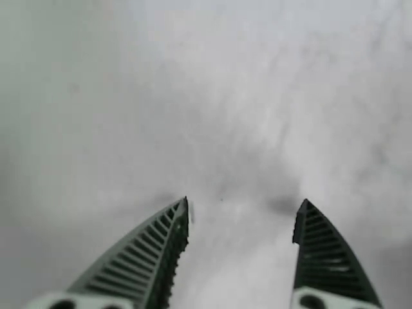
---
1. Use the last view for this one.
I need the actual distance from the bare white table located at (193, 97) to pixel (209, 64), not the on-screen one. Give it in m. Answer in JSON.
{"value_m": 0.015}
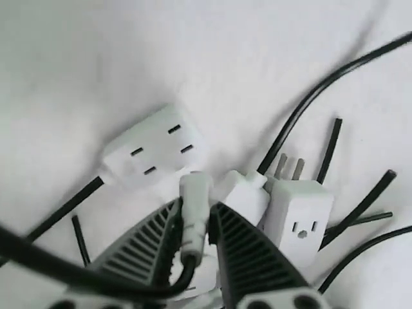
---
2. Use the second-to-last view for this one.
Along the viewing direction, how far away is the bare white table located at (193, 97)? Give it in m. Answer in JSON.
{"value_m": 0.123}
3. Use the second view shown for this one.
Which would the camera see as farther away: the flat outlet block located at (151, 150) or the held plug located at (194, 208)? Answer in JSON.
{"value": "flat outlet block"}
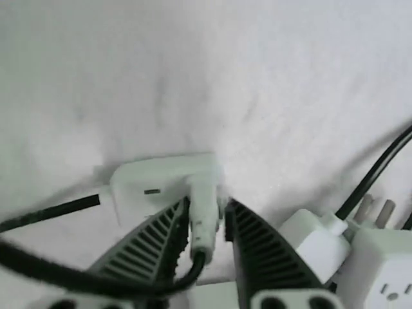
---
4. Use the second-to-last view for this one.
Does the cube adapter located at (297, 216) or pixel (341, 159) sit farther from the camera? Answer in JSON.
{"value": "pixel (341, 159)"}
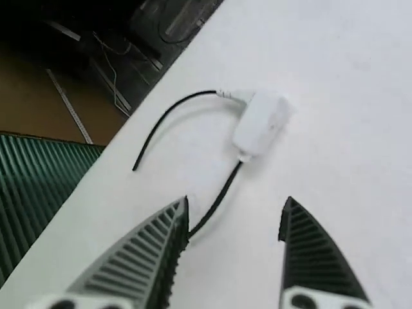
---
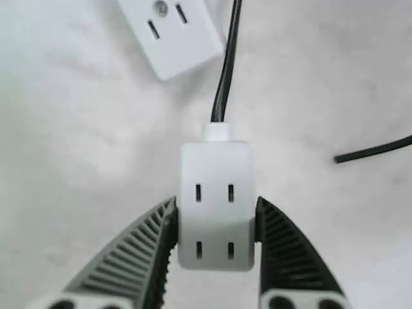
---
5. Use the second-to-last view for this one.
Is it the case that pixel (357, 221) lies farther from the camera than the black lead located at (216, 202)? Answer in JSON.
{"value": false}
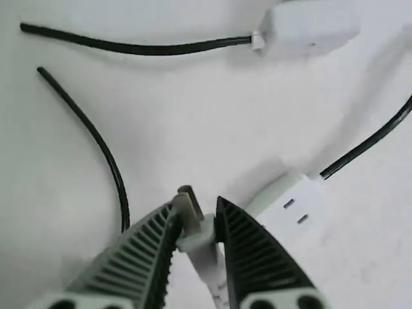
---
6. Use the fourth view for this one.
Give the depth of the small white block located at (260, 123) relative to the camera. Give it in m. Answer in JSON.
{"value_m": 0.218}
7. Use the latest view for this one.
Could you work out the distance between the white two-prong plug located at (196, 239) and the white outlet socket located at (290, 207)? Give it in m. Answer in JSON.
{"value_m": 0.083}
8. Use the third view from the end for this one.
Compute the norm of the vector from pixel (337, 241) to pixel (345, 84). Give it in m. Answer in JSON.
{"value_m": 0.111}
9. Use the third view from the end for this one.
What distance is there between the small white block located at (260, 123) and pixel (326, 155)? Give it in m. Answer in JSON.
{"value_m": 0.053}
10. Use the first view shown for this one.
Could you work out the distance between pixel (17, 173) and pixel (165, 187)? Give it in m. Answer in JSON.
{"value_m": 0.069}
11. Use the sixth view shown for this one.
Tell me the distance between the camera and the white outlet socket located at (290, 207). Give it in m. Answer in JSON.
{"value_m": 0.178}
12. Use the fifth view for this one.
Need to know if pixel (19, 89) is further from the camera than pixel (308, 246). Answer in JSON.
{"value": true}
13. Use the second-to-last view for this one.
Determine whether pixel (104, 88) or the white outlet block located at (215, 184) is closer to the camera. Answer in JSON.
{"value": "white outlet block located at (215, 184)"}
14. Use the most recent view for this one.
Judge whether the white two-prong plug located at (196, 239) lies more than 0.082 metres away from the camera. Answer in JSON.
{"value": true}
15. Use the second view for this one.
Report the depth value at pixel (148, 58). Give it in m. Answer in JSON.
{"value_m": 0.159}
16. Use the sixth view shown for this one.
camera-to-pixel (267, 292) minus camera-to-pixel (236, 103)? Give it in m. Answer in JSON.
{"value_m": -0.098}
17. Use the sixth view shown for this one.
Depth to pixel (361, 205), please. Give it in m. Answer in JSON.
{"value_m": 0.182}
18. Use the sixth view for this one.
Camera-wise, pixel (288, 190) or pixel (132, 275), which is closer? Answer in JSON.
{"value": "pixel (132, 275)"}
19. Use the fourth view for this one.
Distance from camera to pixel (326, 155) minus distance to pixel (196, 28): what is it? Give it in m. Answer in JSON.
{"value_m": -0.968}
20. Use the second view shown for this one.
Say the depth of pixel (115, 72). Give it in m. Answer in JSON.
{"value_m": 0.158}
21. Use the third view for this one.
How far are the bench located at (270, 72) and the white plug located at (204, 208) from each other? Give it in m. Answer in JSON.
{"value_m": 0.067}
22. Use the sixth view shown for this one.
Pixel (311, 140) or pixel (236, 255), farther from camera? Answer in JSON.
{"value": "pixel (311, 140)"}
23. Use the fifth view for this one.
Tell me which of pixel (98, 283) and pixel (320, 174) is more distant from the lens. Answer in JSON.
{"value": "pixel (320, 174)"}
